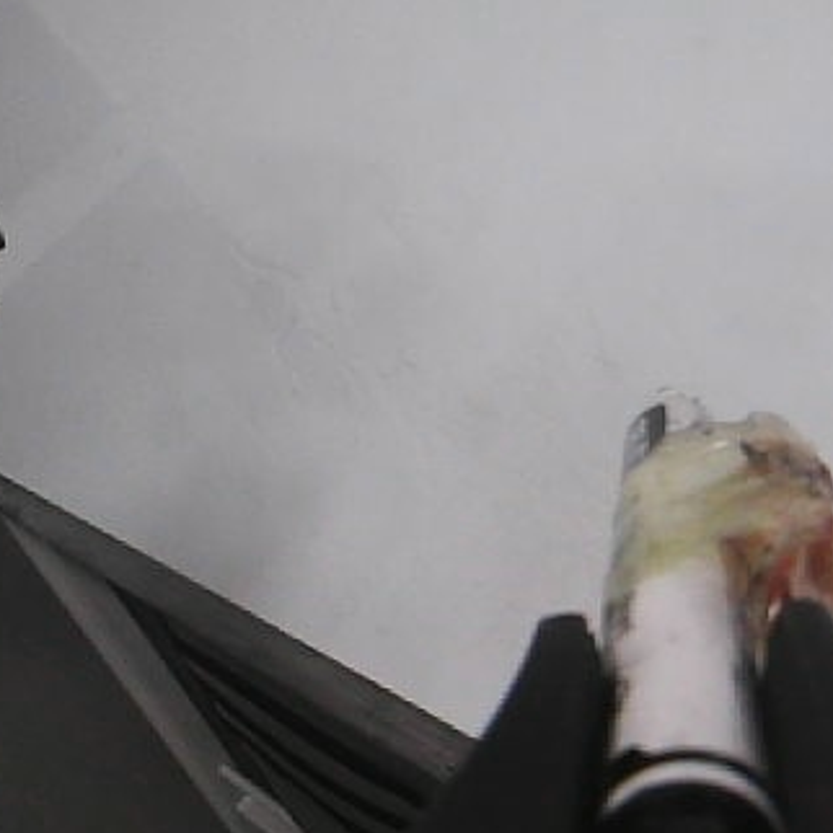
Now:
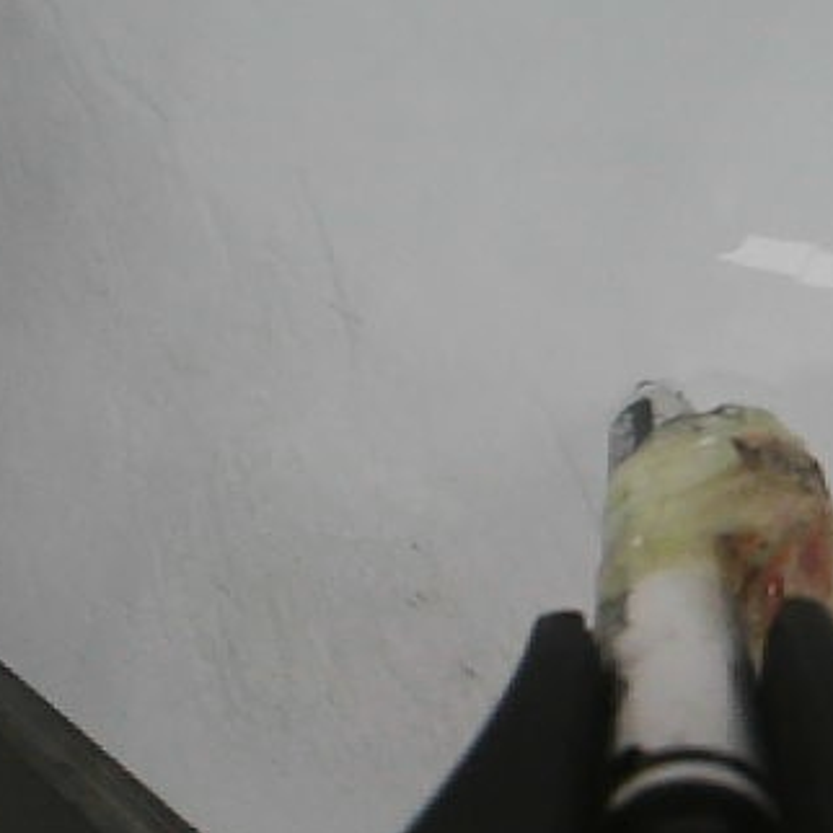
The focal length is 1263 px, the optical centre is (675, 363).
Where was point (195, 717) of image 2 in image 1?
[502, 660]
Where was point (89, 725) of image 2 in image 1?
[413, 681]
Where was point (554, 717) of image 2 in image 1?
on the gripper
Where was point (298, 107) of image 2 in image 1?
[596, 239]
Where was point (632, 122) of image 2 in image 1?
[822, 235]
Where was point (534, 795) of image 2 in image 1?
on the gripper
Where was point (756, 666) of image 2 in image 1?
on the gripper
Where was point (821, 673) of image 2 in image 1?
on the gripper
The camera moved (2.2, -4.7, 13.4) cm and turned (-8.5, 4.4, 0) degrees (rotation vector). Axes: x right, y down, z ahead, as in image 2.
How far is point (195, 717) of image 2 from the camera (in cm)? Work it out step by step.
In image 1: (502, 660)
Lens distortion: small
Corrected for the turn = (502, 660) rotated by (8.5, -4.4, 0) degrees = (407, 470)
Parallax in y = 470 - 717 = -247 px
Pixels from centre = 470 - 363 = 107 px
Depth = (focal length * move down - pixels from centre * move ahead) / parallax = (1263 * (-4.7) - 107 * 13.4) / (-247) = (-5936.1 - 1433.8) / (-247) = -7369.9 / (-247) = 29.8 cm
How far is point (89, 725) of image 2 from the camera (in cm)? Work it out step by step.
In image 1: (413, 681)
Lens distortion: small
Corrected for the turn = (413, 681) rotated by (8.5, -4.4, 0) degrees = (318, 492)
Parallax in y = 492 - 725 = -233 px
Pixels from centre = 492 - 363 = 129 px
Depth = (focal length * move down - pixels from centre * move ahead) / parallax = (1263 * (-4.7) - 129 * 13.4) / (-233) = (-5936.1 - 1728.6) / (-233) = -7664.7 / (-233) = 32.9 cm
